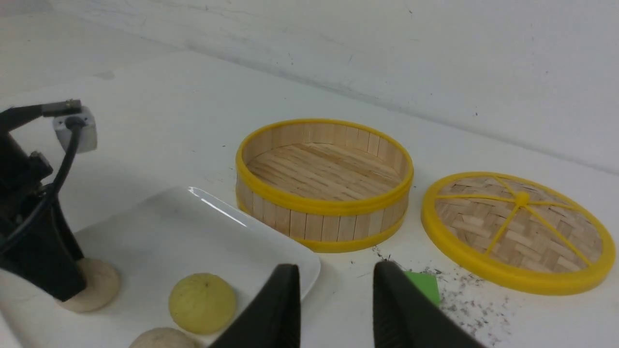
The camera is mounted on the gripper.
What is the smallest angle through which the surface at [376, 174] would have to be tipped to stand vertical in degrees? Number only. 88
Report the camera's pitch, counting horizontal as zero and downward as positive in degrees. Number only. 31
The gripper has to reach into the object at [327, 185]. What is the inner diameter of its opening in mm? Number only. 213
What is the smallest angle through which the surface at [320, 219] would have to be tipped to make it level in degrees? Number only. 89
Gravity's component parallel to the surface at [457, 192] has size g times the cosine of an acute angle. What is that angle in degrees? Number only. 76
